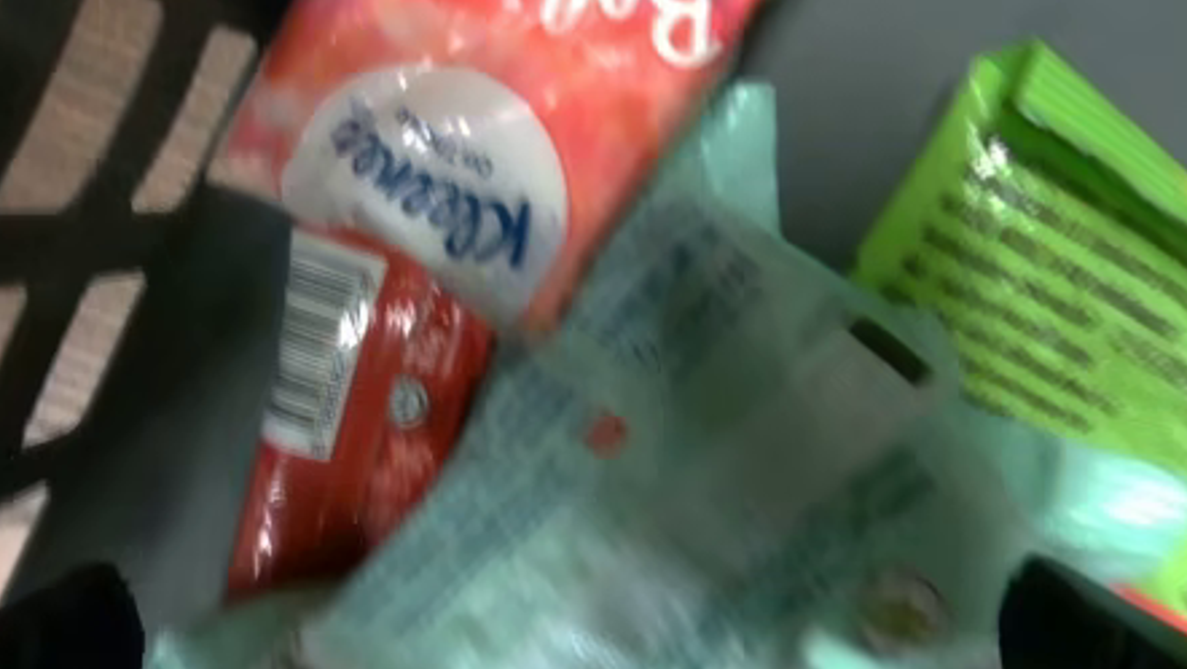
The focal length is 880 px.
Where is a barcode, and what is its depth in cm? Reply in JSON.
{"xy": [337, 272], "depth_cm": 13.2}
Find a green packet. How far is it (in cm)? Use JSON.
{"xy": [1142, 337], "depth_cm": 11.9}
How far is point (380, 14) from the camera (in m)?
0.097
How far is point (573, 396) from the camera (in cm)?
10.4
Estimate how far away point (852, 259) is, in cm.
13.3
